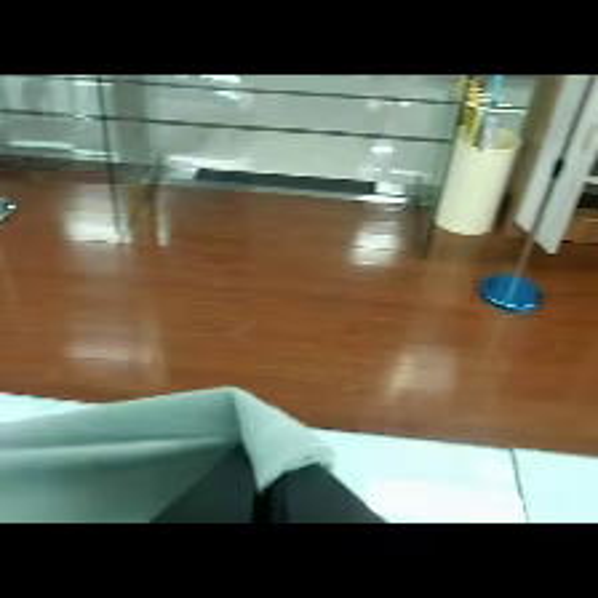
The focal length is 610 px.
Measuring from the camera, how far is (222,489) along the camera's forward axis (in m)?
0.148
